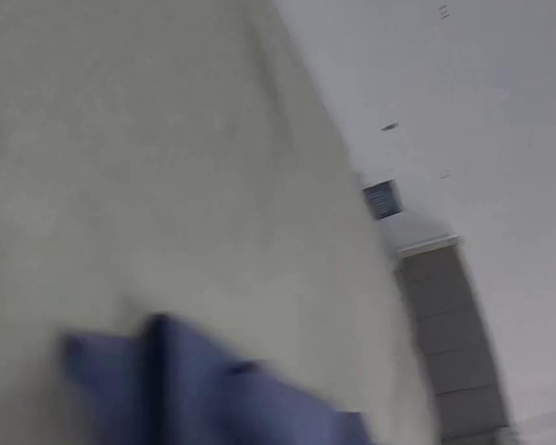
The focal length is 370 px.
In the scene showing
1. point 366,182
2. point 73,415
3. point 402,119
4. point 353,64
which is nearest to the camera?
point 73,415

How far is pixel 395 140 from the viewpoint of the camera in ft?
4.21

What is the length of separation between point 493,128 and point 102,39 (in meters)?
1.41

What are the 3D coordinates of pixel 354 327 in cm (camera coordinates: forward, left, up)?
(47.9, -10.6, -14.0)

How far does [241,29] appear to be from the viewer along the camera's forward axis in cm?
42.9

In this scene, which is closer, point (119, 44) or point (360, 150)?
point (119, 44)

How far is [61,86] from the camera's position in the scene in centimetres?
12.0

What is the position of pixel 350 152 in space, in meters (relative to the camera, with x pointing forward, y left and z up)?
(1.317, -0.260, 0.258)

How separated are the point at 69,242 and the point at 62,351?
0.04 m

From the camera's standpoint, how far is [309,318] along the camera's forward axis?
0.31 metres

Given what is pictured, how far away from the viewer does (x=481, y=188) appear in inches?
55.24

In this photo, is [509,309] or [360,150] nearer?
[360,150]

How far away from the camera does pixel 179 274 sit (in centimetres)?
15.3

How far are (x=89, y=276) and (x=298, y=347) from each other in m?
0.19

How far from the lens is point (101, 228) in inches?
4.67

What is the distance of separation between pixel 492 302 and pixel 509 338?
0.51m

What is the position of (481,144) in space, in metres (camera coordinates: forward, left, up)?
(1.271, -0.762, 0.332)

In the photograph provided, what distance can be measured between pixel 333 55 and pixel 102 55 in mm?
1055

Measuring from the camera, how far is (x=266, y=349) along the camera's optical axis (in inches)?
8.23

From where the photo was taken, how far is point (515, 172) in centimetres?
133.2

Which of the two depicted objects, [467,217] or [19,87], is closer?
[19,87]

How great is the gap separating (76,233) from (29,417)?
0.195ft

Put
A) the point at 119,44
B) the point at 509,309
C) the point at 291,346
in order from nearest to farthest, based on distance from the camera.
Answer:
1. the point at 119,44
2. the point at 291,346
3. the point at 509,309
